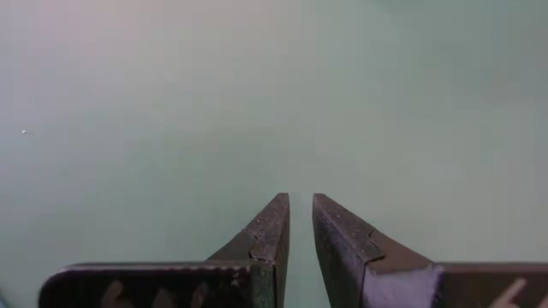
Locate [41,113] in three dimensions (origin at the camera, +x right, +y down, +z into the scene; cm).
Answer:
(-12.1, -2.3, 14.1)

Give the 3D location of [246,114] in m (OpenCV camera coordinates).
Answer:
(-0.016, -0.023, 0.150)

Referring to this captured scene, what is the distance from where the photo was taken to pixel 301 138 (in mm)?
150

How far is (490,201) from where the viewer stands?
15.1cm

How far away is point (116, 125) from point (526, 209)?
227mm

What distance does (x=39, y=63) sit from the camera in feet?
0.48

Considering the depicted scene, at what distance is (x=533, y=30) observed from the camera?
0.18 metres

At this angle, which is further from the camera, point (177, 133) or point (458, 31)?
point (458, 31)

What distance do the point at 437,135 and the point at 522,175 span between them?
0.05 metres

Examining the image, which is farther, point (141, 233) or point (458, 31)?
point (458, 31)

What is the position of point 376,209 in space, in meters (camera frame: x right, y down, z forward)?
(0.052, 0.027, 0.145)

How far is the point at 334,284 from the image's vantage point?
0.08m

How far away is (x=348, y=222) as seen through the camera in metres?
0.08

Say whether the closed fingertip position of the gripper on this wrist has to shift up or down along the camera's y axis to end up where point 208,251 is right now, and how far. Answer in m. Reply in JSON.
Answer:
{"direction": "down", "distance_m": 0.027}

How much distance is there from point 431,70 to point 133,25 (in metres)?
0.18

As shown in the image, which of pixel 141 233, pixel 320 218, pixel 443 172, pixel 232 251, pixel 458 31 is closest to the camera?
pixel 232 251

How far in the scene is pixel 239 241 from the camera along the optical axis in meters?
0.07

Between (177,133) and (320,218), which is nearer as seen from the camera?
(320,218)

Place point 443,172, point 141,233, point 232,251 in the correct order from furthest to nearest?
point 443,172
point 141,233
point 232,251

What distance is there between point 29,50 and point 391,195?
0.21 metres

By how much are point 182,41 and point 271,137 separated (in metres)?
0.07

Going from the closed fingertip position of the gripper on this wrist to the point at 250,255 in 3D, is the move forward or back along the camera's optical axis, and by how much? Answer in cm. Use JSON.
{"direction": "back", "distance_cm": 4.9}

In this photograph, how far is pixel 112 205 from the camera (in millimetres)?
134

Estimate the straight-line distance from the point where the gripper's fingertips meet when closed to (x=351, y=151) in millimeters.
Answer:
56

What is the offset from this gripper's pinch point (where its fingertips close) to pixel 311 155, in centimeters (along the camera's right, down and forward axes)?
(0.8, -2.0, 3.9)

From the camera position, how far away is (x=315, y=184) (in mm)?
145
